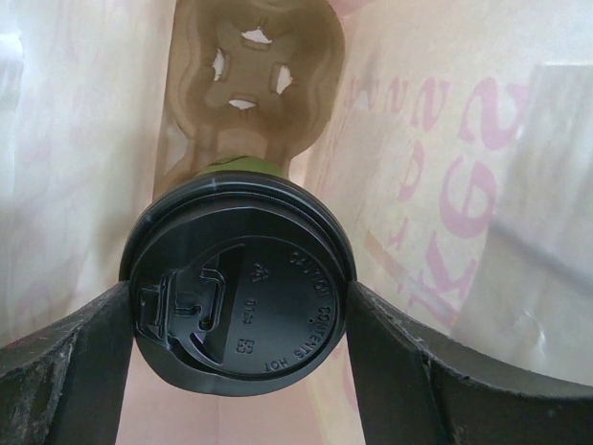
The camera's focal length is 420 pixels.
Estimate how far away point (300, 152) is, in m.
0.25
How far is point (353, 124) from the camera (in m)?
0.22
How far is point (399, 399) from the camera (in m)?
0.09
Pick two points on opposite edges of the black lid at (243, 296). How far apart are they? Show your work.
Physical size ≈ 8.2 cm
Edges: (212, 174), (268, 391)
Size in the image = √((268 - 212)² + (391 - 174)²) = 224 px
